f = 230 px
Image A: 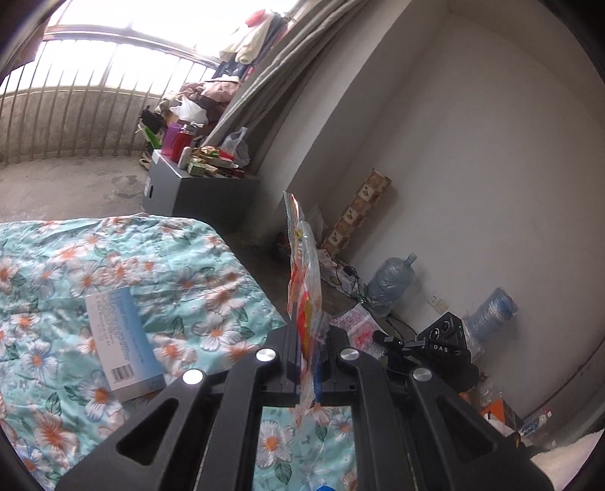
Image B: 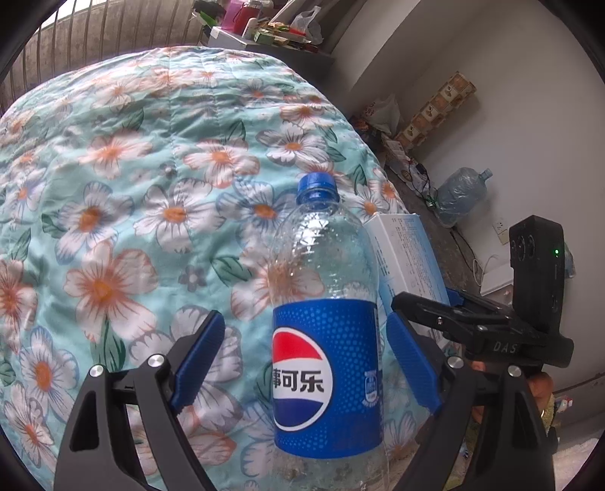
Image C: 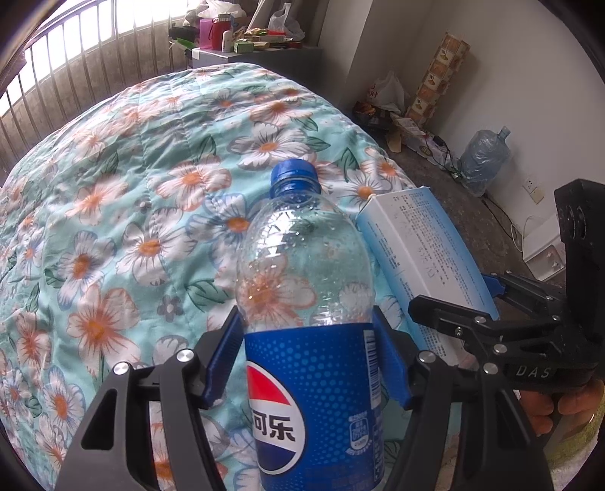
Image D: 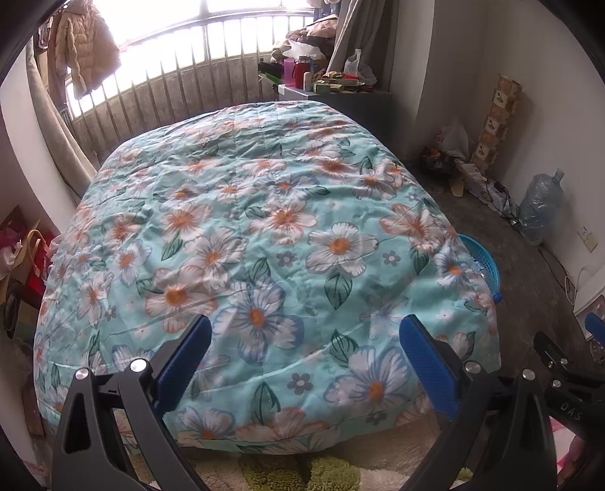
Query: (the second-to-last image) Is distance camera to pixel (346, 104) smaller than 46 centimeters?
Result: No.
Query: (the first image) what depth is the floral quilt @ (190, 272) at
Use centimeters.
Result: 36.0
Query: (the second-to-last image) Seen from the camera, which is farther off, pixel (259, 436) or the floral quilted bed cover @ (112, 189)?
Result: floral quilted bed cover @ (112, 189)
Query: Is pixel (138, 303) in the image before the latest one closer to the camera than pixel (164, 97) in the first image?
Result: Yes.
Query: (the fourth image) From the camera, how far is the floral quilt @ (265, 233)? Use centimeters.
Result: 23.3
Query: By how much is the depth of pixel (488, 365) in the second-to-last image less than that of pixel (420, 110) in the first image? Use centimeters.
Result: 129.4
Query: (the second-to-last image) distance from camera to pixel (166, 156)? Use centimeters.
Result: 18.4
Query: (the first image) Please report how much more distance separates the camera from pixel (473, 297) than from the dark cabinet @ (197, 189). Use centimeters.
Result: 44.8
